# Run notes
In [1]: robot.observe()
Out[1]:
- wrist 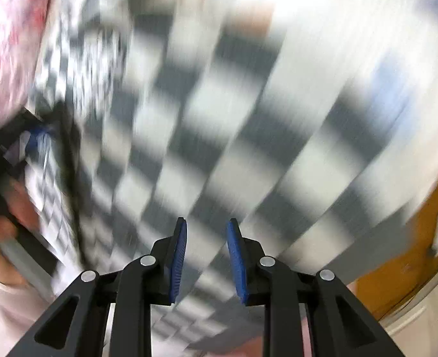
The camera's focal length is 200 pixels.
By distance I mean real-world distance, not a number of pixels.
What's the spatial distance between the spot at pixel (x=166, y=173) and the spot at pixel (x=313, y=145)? 17.4 centimetres.
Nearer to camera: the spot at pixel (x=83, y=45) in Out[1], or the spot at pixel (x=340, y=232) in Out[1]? The spot at pixel (x=340, y=232) in Out[1].
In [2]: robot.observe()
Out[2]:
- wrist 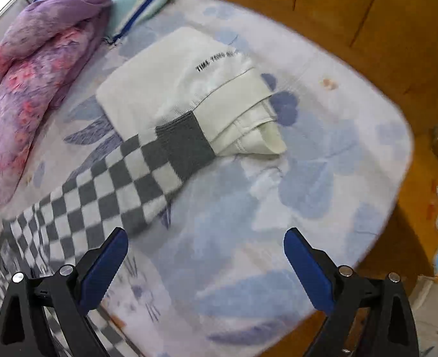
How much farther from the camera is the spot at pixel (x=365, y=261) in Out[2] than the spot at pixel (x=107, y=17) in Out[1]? 9.7 centimetres.
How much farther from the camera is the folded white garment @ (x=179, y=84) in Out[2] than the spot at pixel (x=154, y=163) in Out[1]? 7.2 centimetres.
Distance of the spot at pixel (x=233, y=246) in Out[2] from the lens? 31.5 centimetres.
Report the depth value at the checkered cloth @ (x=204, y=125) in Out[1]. 20.2 centimetres.
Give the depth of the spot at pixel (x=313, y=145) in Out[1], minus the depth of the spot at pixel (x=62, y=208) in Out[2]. -16.7 centimetres.
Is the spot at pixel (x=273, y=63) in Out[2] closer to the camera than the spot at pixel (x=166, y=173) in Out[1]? No.
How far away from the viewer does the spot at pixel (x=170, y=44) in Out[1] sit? 17.8 centimetres.
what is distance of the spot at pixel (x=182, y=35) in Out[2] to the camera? 34.7 centimetres.
